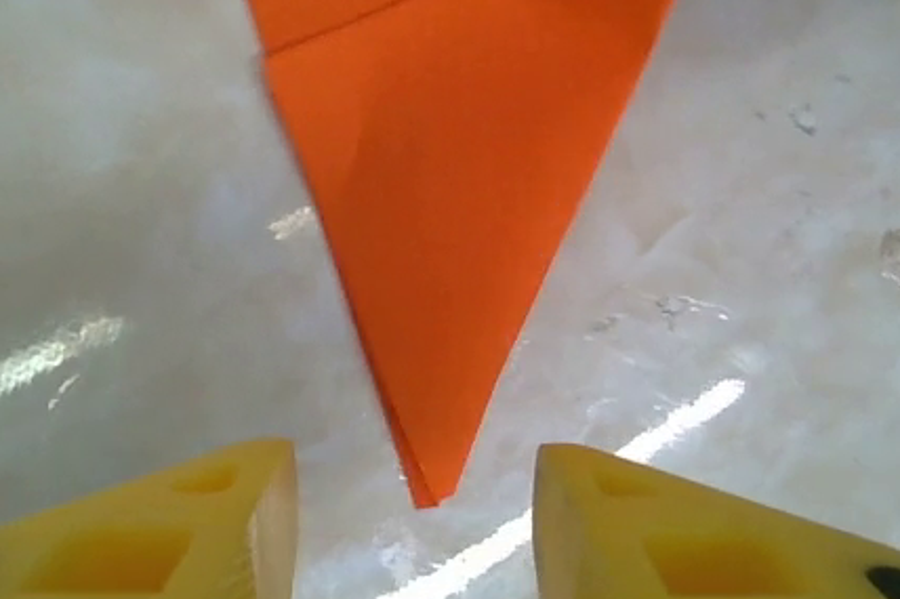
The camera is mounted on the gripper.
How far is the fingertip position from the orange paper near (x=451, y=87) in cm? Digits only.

9.4

